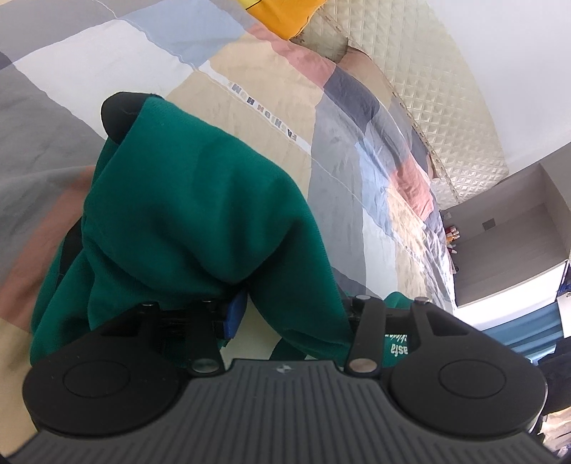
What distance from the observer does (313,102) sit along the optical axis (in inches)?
21.71

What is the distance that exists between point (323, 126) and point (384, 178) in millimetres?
281

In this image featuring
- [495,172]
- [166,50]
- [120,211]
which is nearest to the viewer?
[120,211]

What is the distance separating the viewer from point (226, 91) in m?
0.357

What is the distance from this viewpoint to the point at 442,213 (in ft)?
4.440

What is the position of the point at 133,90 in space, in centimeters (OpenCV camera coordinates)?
(-16.7, -14.6, 23.2)

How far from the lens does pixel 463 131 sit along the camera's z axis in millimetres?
965

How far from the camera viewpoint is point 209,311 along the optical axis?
93 millimetres

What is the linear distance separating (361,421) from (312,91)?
2.052 ft

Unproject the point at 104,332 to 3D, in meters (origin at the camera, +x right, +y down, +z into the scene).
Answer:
(-0.059, 0.035, 0.067)

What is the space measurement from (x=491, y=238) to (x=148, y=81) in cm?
187.8

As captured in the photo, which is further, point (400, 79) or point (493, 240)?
point (493, 240)

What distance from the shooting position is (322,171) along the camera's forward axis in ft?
1.534

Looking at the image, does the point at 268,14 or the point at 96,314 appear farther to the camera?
the point at 268,14

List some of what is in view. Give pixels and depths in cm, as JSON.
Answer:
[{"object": "green sweatshirt", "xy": [200, 214], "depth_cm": 8.8}, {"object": "patchwork quilt", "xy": [271, 89], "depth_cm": 45.1}]

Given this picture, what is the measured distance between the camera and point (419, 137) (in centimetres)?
100.4

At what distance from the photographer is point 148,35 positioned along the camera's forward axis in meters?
0.272

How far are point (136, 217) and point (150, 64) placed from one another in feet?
0.951
